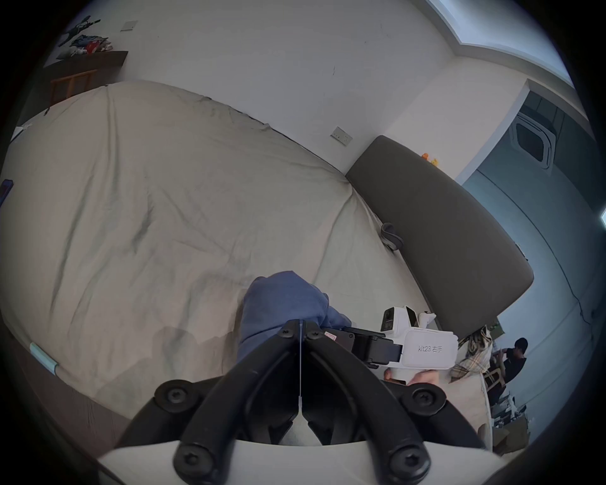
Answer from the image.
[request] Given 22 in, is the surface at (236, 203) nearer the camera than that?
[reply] yes
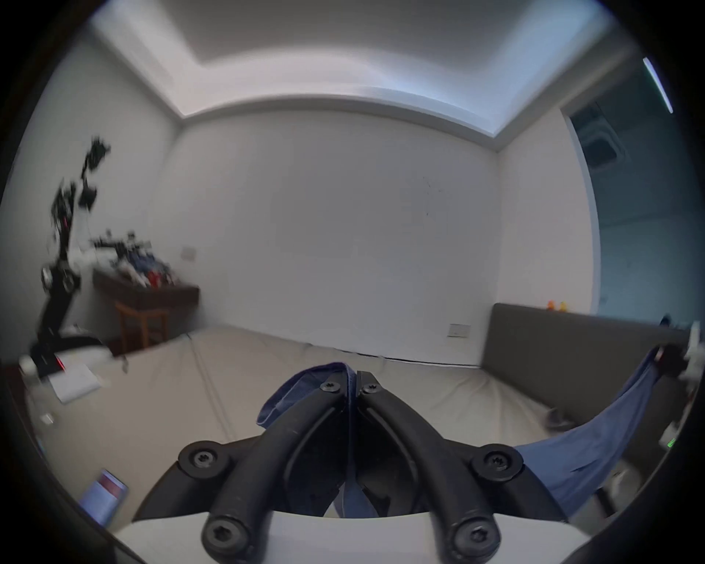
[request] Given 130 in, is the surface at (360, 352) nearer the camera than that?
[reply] yes
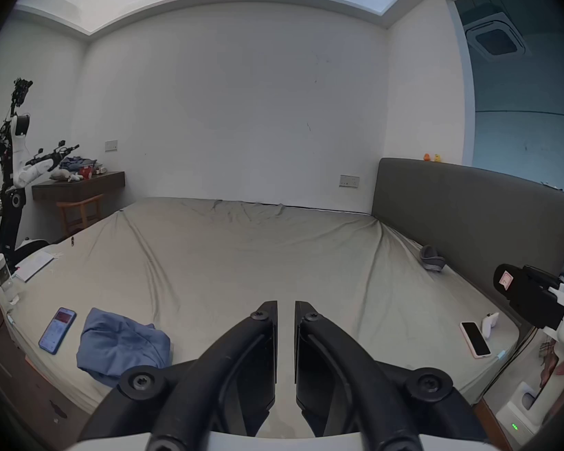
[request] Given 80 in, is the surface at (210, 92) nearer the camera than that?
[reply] yes
